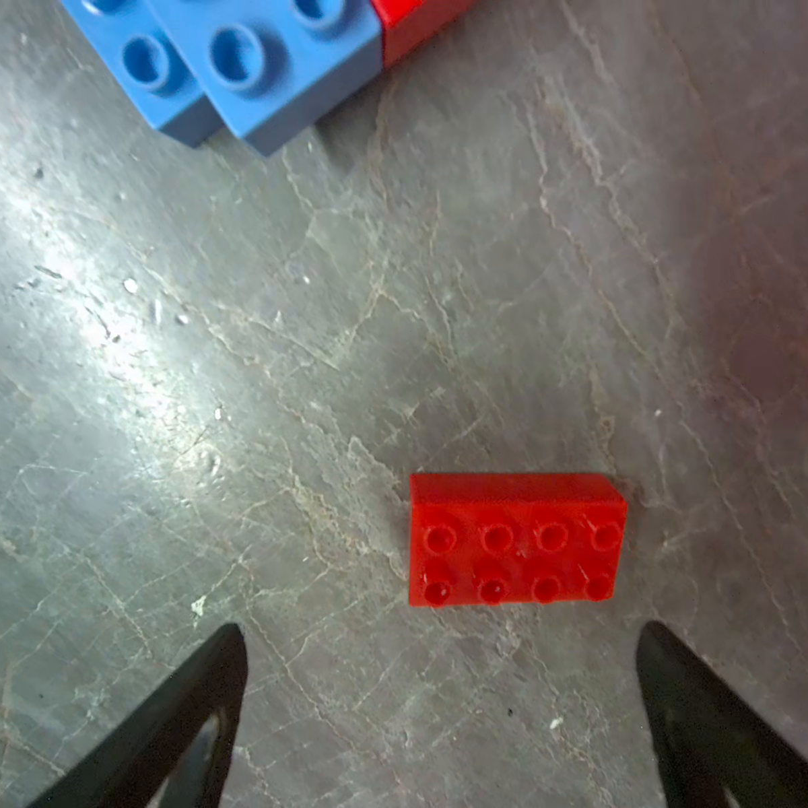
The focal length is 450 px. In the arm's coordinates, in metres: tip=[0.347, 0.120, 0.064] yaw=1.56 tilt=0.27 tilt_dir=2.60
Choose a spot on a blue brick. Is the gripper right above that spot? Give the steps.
Blue brick: pixel (128, 38)
Spot straight below the gripper: (427, 558)
Offset right in the picture ≈ -0.058 m
Offset up in the picture ≈ 0.114 m
Picture right, in the arm's axes = (cos(yaw), sin(yaw)) = (cos(1.56), sin(1.56)) = (0.011, 1.000)
Picture up, in the arm's axes = (-sin(yaw), cos(yaw)) = (-1.000, 0.011)
Move = offset right × picture right + offset up × picture up = -0.058 × (0.011, 1.000) + 0.114 × (-1.000, 0.011) = (-0.115, -0.057) m
New position = tip + move = (0.347, 0.120) + (-0.115, -0.057) = (0.232, 0.063) m
Length of the move = √((-0.115)² + (-0.057)²) = 0.128 m
Lined up (within 0.02 m)? 0.128 ≥ 0.02, so no
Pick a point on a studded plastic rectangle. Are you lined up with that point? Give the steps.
Studded plastic rectangle: pixel (514, 536)
Spot straight below the gripper: (427, 558)
Offset right in the picture ≈ 0.025 m
Offset up in the picture ≈ 0.006 m
Picture right, in the arm's axes = (cos(yaw), sin(yaw)) = (cos(1.56), sin(1.56)) = (0.011, 1.000)
Picture up, in the arm's axes = (-sin(yaw), cos(yaw)) = (-1.000, 0.011)
Move = offset right × picture right + offset up × picture up = 0.025 × (0.011, 1.000) + 0.006 × (-1.000, 0.011) = (-0.006, 0.025) m
New position = tip + move = (0.347, 0.120) + (-0.006, 0.025) = (0.341, 0.145) m
Length of the move = √((-0.006)² + 0.025²) = 0.026 m
Lined up (within 0.02 m)? 0.026 ≥ 0.02, so no
